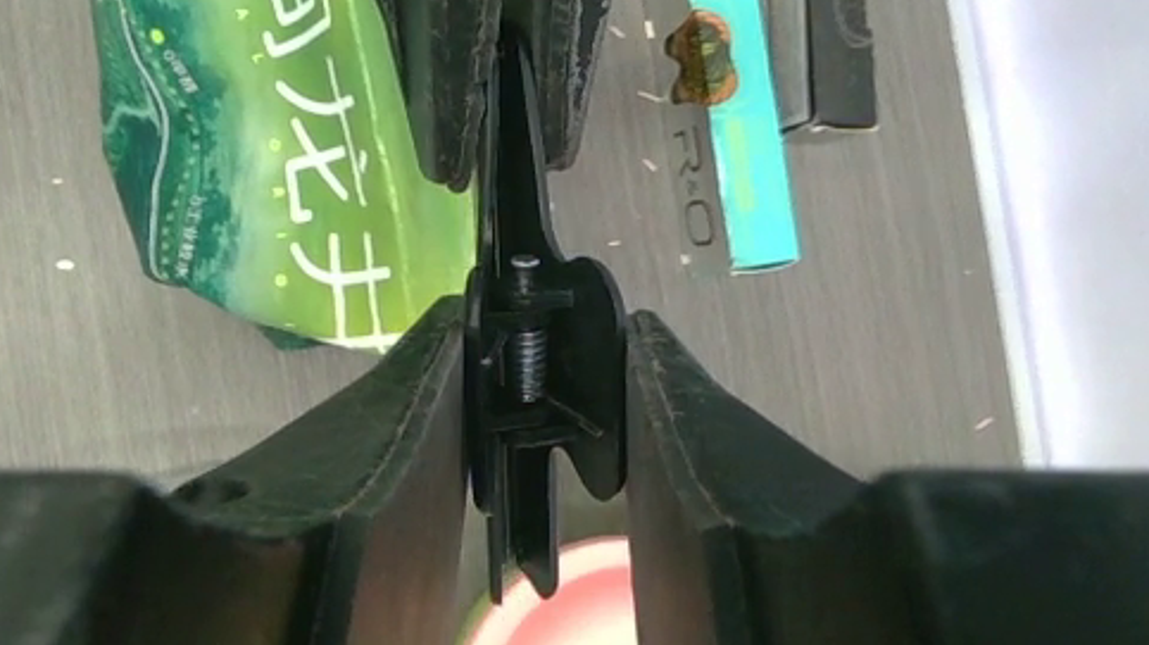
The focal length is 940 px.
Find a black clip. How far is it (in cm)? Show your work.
Position in the image: (545, 343)
Opposite edges: (467, 318), (622, 318)
Span in the image = 622 - 467 = 155 px
Actual span ≈ 2.2 cm
Distance = focal length · actual span / span in the image = 940 · 2.2 / 155 = 13.3 cm
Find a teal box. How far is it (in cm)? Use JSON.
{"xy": [731, 186], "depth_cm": 46.0}
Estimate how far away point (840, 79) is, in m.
0.490
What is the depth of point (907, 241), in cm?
55.9
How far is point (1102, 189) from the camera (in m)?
0.550
